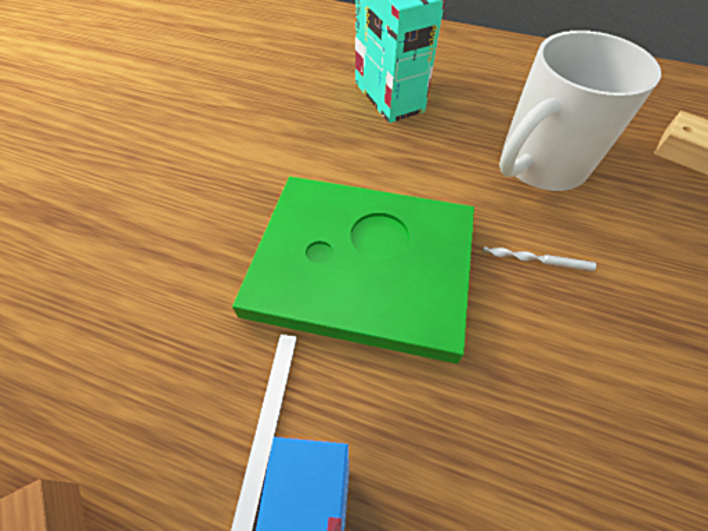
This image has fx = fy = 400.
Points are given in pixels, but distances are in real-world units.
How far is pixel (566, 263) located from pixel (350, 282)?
14.9 cm

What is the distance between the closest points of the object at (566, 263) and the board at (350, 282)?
1.1 cm

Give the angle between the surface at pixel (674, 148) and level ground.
90 deg

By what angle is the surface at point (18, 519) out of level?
0 deg

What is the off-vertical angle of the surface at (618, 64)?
1 deg

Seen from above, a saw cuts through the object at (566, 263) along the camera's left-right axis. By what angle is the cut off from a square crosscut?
80 deg

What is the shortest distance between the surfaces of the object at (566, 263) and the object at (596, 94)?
5.4 cm

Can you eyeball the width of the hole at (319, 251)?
1.8 cm

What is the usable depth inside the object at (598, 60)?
8.3 cm

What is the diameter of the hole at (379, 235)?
4.0 cm

